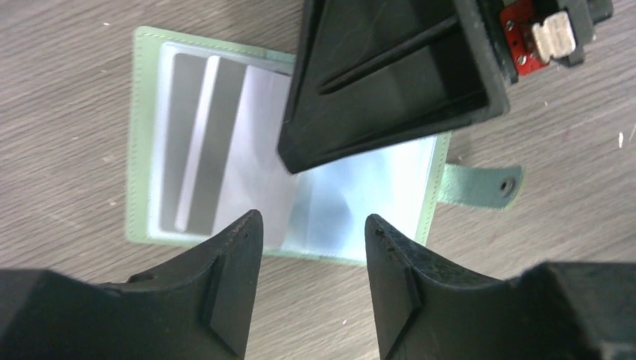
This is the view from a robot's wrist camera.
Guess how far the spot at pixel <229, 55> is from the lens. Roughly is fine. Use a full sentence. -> The distance between the lens and the spot at pixel <229, 55> is 16 cm.
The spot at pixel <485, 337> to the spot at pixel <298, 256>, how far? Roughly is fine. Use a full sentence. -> The segment joining the spot at pixel <485, 337> and the spot at pixel <298, 256> has a length of 14 cm.
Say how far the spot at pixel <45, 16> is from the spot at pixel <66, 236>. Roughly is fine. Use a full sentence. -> The real-world distance between the spot at pixel <45, 16> and the spot at pixel <66, 236> is approximately 11 cm.
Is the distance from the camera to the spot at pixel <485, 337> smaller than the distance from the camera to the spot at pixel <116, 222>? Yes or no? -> yes
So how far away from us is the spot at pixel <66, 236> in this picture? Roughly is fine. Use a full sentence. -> Along the camera's viewing axis, the spot at pixel <66, 236> is 17 cm out.
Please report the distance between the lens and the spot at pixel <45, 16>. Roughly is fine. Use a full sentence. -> In this image, the depth of the spot at pixel <45, 16> is roughly 15 cm.
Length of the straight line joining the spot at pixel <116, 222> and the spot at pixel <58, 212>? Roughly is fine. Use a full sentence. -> From the spot at pixel <116, 222> to the spot at pixel <58, 212> it is 3 cm.
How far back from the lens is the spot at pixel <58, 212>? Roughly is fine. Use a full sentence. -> The spot at pixel <58, 212> lies at roughly 16 cm from the camera.
